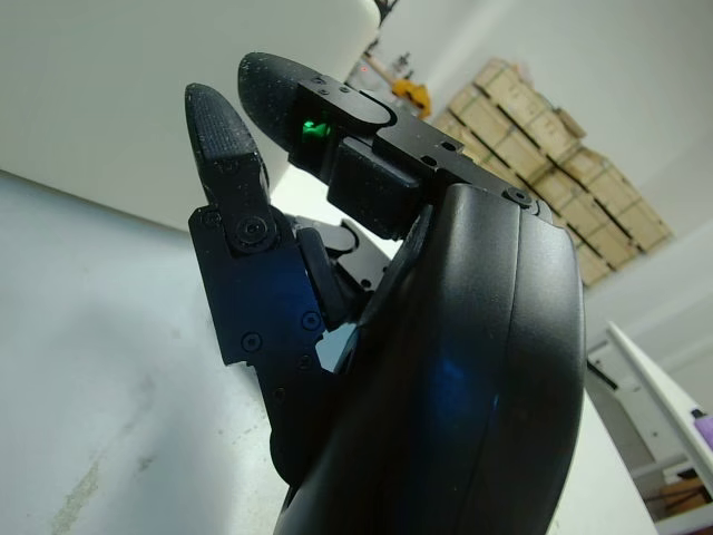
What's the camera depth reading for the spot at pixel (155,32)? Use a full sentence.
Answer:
The distance between the lens and the spot at pixel (155,32) is 5.4 in.
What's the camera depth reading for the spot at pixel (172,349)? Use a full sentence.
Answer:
The distance between the lens and the spot at pixel (172,349) is 6.4 in.
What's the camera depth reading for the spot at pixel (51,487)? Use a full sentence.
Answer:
The distance between the lens and the spot at pixel (51,487) is 4.3 in.
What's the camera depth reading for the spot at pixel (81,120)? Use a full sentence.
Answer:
The distance between the lens and the spot at pixel (81,120) is 6.0 in.
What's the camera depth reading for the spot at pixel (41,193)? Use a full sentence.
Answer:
The distance between the lens and the spot at pixel (41,193) is 6.7 in.
